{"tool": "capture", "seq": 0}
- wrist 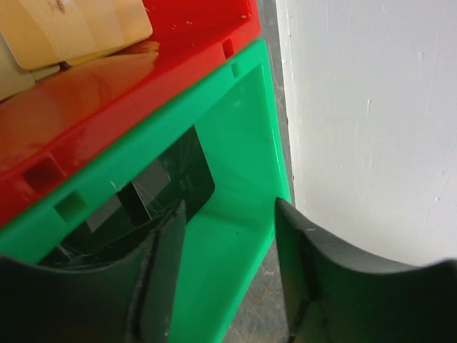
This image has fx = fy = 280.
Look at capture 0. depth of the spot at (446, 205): 38 centimetres
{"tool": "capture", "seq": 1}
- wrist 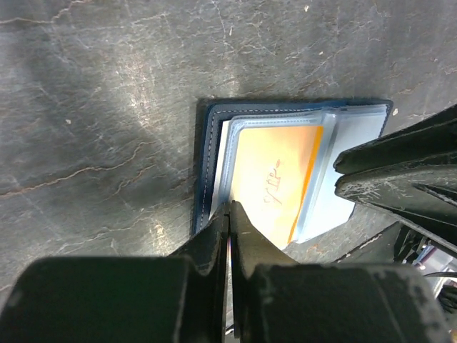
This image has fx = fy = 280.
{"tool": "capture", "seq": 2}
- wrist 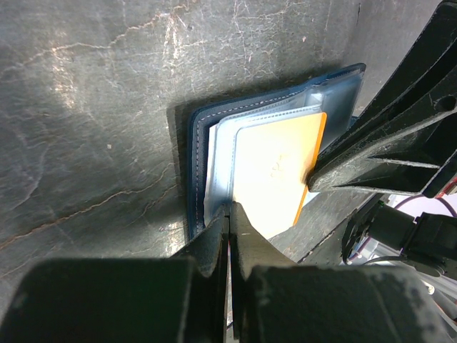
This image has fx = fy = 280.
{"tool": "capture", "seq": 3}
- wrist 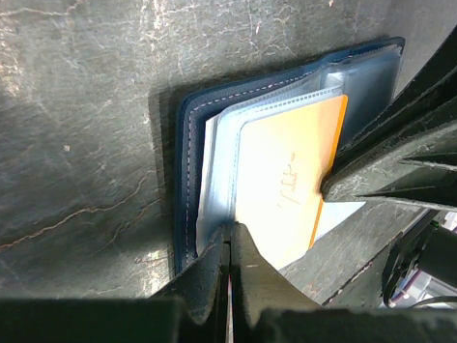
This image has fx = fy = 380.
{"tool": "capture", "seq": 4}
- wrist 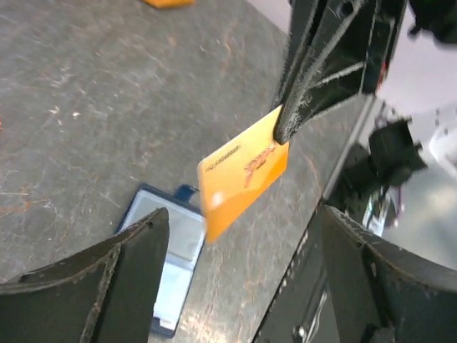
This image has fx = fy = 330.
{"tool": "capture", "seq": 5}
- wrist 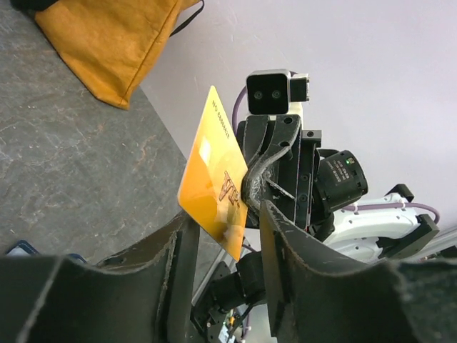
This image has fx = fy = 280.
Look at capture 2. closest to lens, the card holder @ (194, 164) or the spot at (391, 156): the card holder @ (194, 164)
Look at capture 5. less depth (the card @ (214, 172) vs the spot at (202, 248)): the card @ (214, 172)
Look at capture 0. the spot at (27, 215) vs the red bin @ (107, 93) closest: the spot at (27, 215)
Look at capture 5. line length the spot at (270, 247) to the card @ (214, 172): 4 centimetres
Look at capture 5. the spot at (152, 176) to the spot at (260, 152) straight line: 44 centimetres
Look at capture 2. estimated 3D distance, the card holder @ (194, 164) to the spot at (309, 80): 9 centimetres
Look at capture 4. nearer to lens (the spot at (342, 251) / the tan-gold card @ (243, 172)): the spot at (342, 251)
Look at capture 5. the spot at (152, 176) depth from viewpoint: 62 centimetres
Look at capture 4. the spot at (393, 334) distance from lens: 7 centimetres
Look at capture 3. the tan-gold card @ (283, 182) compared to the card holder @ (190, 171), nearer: the card holder
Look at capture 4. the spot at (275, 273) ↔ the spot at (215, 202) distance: 31 centimetres
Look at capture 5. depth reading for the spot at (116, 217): 46 centimetres
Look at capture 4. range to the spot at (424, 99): 74 centimetres
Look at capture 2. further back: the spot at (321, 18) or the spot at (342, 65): the spot at (342, 65)
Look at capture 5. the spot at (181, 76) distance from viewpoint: 80 centimetres
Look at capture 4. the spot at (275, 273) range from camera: 44 centimetres
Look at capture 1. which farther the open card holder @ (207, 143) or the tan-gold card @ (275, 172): the tan-gold card
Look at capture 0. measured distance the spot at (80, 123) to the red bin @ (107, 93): 2 centimetres
